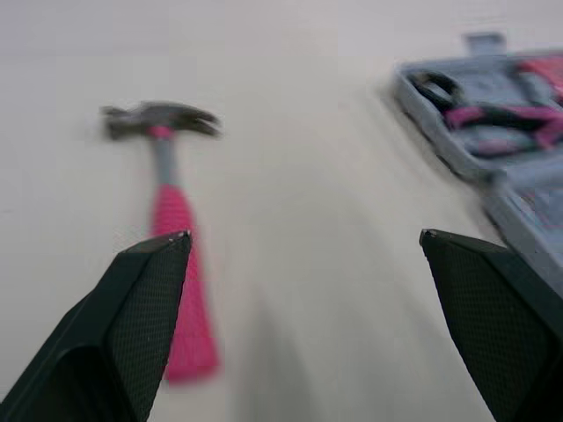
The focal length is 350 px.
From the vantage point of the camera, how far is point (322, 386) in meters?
0.149

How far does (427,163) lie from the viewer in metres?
0.242

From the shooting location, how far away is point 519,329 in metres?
0.062

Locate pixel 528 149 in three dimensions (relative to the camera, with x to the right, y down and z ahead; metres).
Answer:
(0.177, -0.047, 0.240)

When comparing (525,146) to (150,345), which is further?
(525,146)

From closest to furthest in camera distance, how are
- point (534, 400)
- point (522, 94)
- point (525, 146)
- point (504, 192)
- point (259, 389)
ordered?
1. point (534, 400)
2. point (259, 389)
3. point (504, 192)
4. point (525, 146)
5. point (522, 94)

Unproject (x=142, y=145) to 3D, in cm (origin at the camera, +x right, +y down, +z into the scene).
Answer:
(-9.2, -4.6, 23.0)

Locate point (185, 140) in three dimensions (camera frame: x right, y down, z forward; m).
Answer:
(-0.064, -0.051, 0.236)

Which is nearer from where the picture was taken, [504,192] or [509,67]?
[504,192]

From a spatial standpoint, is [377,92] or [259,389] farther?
[377,92]

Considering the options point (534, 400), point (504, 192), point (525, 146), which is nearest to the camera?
point (534, 400)

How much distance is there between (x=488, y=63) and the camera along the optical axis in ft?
1.013

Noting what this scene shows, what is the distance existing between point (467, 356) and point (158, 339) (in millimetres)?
71

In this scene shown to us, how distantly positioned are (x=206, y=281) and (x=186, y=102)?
0.498ft

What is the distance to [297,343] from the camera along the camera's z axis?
161mm

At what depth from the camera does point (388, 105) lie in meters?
0.280

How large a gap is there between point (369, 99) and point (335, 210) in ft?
0.410

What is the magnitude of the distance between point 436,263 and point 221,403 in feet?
0.344

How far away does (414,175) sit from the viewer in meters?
0.233

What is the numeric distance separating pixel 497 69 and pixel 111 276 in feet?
1.209

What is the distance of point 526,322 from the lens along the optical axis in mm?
61

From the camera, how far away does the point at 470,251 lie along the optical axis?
78 millimetres

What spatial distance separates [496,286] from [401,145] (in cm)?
20.0
